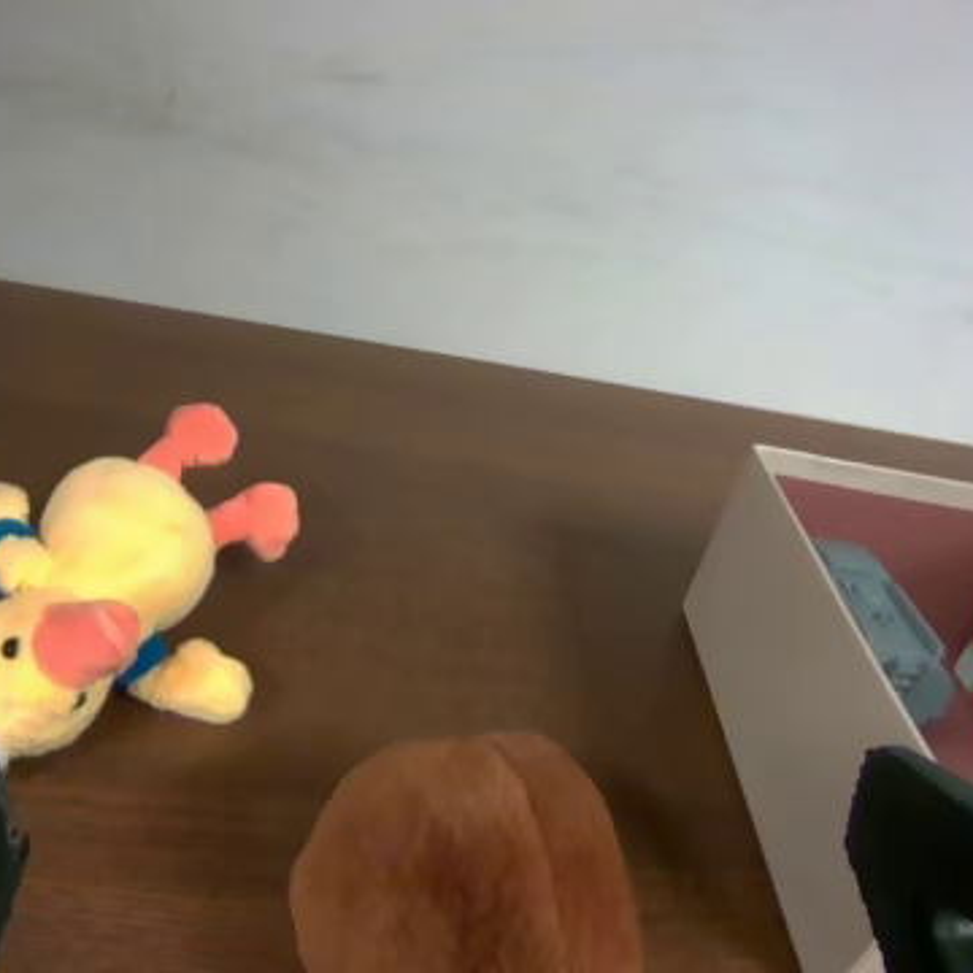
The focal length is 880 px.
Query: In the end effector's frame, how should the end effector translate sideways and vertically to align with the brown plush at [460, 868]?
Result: Shift 0.4 centimetres right and 8.4 centimetres down.
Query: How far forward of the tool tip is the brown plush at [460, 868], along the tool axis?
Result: 6.2 centimetres ahead.
